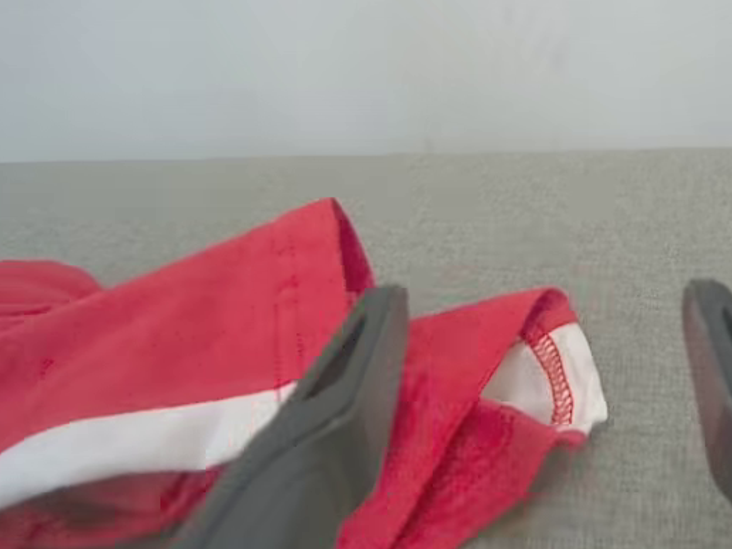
<question>Point <335, 128> closer than the garment at <456, 416>?</question>
<answer>no</answer>
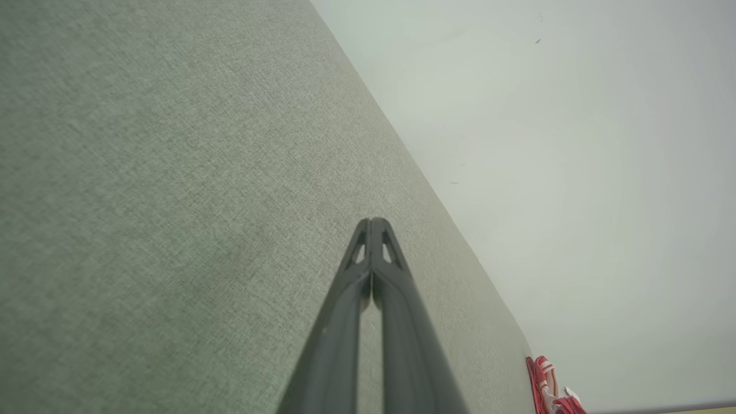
<question>Point <508, 191> closer than point <218, 61>?</question>
<answer>no</answer>
